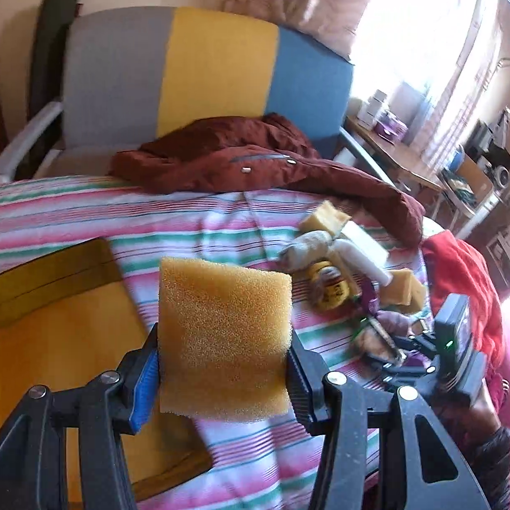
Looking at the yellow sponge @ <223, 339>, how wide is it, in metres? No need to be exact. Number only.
0.05
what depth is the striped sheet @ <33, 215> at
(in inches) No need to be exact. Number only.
14
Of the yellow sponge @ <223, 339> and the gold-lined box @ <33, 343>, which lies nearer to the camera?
yellow sponge
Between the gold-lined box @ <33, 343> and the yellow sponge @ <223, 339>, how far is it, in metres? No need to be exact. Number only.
0.28
